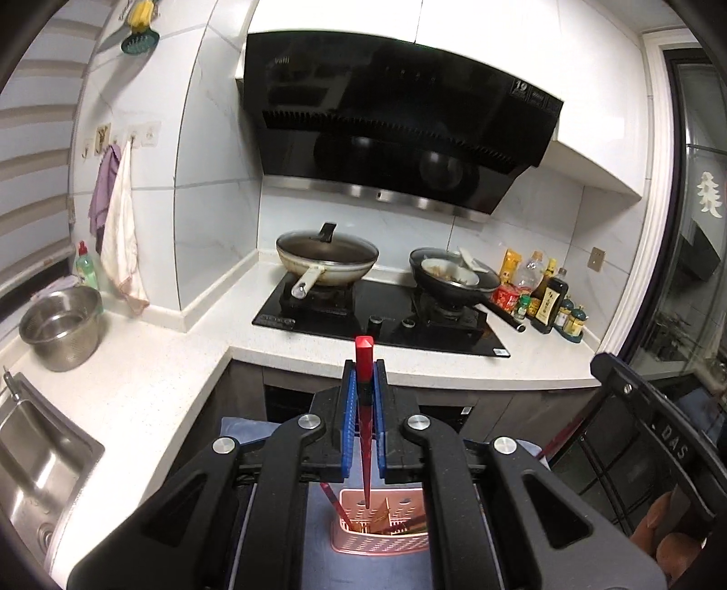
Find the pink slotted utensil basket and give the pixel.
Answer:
[379,537]

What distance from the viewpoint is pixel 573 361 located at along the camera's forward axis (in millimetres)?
783

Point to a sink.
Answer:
(32, 462)

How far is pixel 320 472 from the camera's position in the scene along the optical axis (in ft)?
0.205

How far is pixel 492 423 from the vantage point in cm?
76.1

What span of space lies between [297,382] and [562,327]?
1.078 meters

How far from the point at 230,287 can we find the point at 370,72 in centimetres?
77.9

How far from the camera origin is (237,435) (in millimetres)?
449

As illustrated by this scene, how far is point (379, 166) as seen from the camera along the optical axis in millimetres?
887

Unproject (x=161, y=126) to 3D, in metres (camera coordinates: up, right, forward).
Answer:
(0.368, -0.442, 0.405)

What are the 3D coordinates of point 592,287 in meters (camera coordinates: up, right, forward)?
(0.030, 1.004, 0.931)

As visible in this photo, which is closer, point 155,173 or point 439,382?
point 155,173

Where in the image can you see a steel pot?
(62, 327)

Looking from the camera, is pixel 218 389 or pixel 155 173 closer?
pixel 155 173

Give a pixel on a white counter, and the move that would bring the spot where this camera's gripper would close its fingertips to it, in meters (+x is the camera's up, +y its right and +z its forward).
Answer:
(136, 386), offset (-0.152, -0.464, 0.274)

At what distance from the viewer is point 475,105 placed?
574mm

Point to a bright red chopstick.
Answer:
[364, 422]

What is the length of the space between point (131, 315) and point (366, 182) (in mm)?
881

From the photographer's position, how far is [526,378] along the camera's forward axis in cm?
67.5

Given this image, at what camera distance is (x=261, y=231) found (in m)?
1.094

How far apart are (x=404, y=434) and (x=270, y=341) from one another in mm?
636

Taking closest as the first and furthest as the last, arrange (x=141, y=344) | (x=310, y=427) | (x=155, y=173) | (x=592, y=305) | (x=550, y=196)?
(x=310, y=427) < (x=155, y=173) < (x=141, y=344) < (x=592, y=305) < (x=550, y=196)
